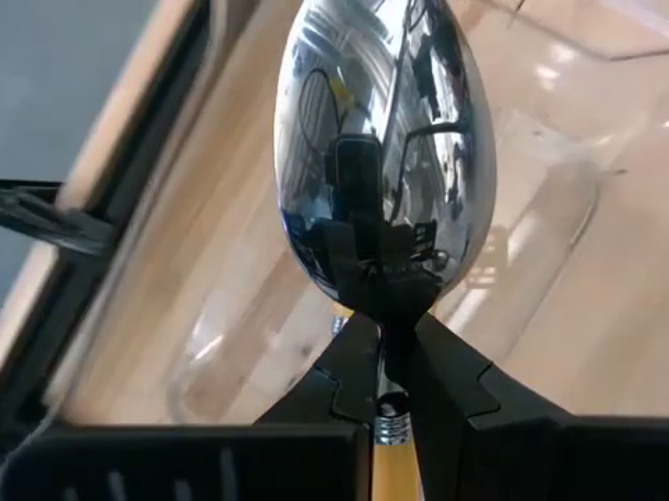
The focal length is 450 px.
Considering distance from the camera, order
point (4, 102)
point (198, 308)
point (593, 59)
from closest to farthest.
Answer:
point (593, 59)
point (198, 308)
point (4, 102)

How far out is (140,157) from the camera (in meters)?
0.23

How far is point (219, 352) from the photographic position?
24.4 centimetres

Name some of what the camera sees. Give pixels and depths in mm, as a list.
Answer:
- orange-handled spoon (383,153): 75 mm

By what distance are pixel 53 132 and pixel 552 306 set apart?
0.29 m

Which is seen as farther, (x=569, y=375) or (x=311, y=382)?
(x=569, y=375)

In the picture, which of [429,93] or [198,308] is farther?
[198,308]

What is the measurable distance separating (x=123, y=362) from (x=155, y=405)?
3.0cm

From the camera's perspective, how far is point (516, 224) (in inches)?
8.37

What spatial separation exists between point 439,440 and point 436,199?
3.9cm

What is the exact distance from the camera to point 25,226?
222 millimetres

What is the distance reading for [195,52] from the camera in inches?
8.62

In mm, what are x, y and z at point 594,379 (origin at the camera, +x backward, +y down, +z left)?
(-216, 63, -127)

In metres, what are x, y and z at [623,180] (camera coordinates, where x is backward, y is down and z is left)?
(-0.204, -0.033, -0.134)

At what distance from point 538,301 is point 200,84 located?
0.20 metres

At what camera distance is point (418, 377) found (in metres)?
0.08

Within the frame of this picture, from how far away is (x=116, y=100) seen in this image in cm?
22.1

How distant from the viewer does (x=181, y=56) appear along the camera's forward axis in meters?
0.22
